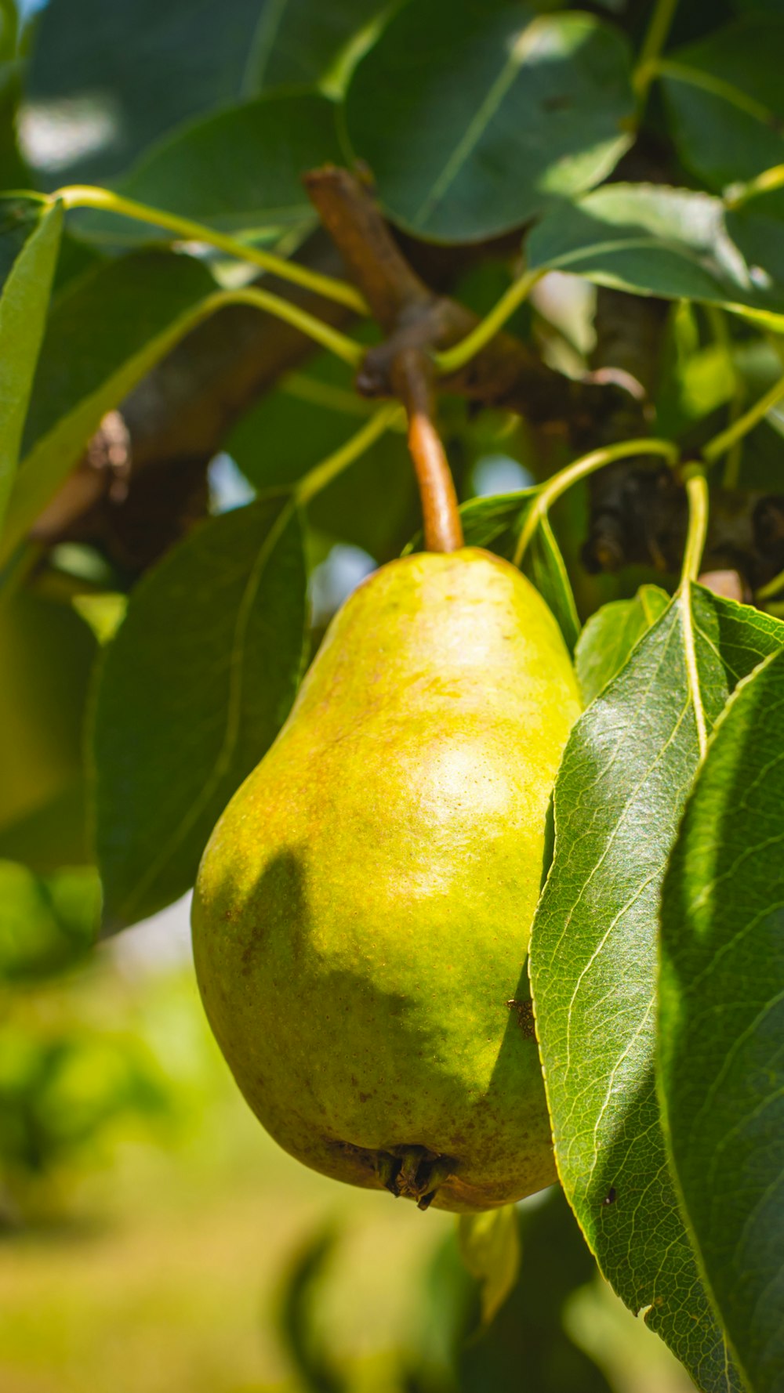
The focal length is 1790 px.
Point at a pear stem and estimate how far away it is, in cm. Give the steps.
Position in the image: (427, 451)
Endpoints: (408, 349), (447, 551)
Span in pixels = √((447 - 408)² + (551 - 349)²) = 206 px
True span ≈ 3.2 cm
Distance = focal length · true span / span in pixels = 1790 · 3.2 / 206 = 27.8 cm
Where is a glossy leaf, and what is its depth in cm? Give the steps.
Position in the image: (619, 954)
Endpoints: (676, 598), (698, 1383)
Span in pixels = √((698 - 676)² + (1383 - 598)²) = 785 px
True span ≈ 9.7 cm
Distance = focal length · true span / span in pixels = 1790 · 9.7 / 785 = 22.1 cm
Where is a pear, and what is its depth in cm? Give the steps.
Position in the image: (399, 888)
Endpoints: (366, 1183), (433, 553)
Span in pixels = √((433 - 366)² + (1183 - 553)²) = 634 px
True span ≈ 8.0 cm
Distance = focal length · true span / span in pixels = 1790 · 8.0 / 634 = 22.6 cm
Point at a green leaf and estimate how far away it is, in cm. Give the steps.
Position in the image: (194, 696)
Endpoints: (110, 927), (265, 501)
Span in pixels = √((265 - 110)² + (927 - 501)²) = 453 px
True span ≈ 7.9 cm
Distance = focal length · true span / span in pixels = 1790 · 7.9 / 453 = 31.2 cm
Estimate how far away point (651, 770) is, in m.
0.232
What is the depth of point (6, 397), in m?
0.253
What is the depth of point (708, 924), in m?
0.202
